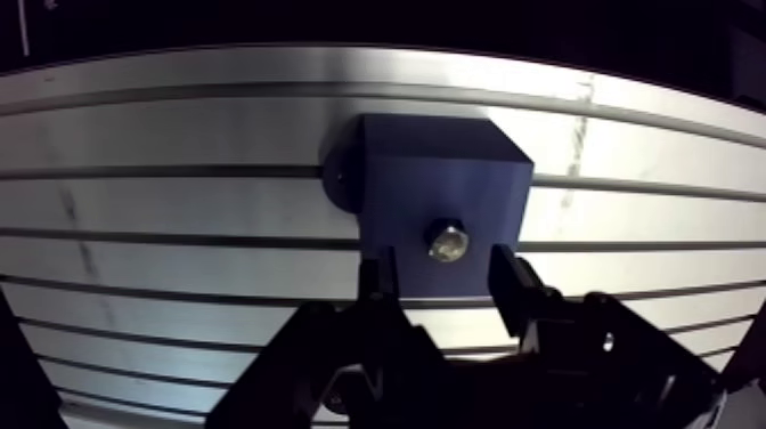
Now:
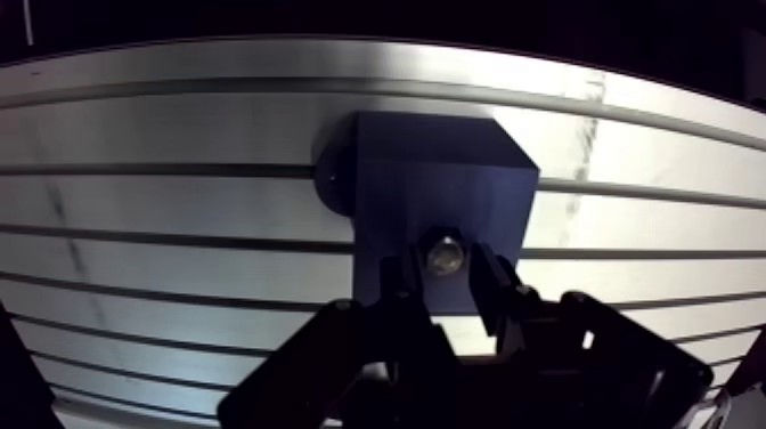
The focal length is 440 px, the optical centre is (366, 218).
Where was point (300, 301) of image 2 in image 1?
[307, 297]
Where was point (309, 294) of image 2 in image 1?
[316, 290]
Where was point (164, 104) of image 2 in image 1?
[176, 108]
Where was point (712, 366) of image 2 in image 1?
[708, 357]
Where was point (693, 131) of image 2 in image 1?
[680, 127]
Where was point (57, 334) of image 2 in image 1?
[65, 337]
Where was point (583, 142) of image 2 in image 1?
[573, 139]
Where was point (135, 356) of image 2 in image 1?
[143, 357]
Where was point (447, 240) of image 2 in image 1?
[451, 229]
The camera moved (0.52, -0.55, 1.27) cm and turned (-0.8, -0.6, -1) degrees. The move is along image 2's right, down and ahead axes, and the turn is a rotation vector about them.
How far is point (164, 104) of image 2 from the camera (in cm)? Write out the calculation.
In image 1: (176, 108)
Lens distortion: too large to triangulate
Estimated depth ≈ 22.1 cm
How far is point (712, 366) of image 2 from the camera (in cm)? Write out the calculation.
In image 1: (708, 357)
Lens distortion: too large to triangulate
Estimated depth ≈ 36.0 cm
